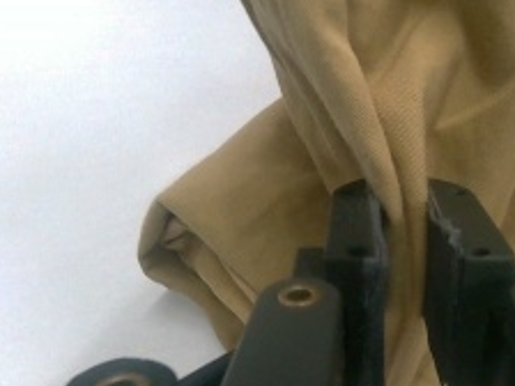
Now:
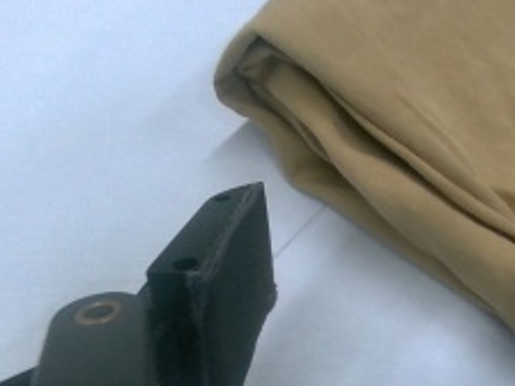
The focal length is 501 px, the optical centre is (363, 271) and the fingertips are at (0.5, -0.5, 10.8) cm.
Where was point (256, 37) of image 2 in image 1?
[167, 212]
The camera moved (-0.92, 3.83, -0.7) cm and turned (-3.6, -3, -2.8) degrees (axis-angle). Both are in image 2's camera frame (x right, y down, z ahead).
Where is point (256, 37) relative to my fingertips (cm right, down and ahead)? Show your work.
In image 1: (167, 212)
Lens distortion: small
Without the rotation = (167, 212) rotated by (3.6, 3, 2.8) degrees = (199, 172)
Disparity in y = 172 - 37 = 135 px
Pixels from centre = 172 - 271 = -99 px
Depth = (focal length * move down - pixels from centre * move ahead) / disparity = (501 * 3.83 - (-99) * (-0.7)) / 135 = (1918.83 - 69.3) / 135 = 1849.53 / 135 = 13.7 cm
Right of the camera = (x - centre x) * depth / focal length = (256 - 363) * 13.7 / 501 = -2.9 cm
Down from the camera = (y - centre y) * depth / focal length = (37 - 271) * 13.7 / 501 = -6.4 cm
From the fingertips = (right, down, depth) - fingertips = (-2.9, -6.4, 13.7) - (0.5, -0.5, 10.8) = (-3.4, -5.9, 2.9) cm
Between the fingers? no
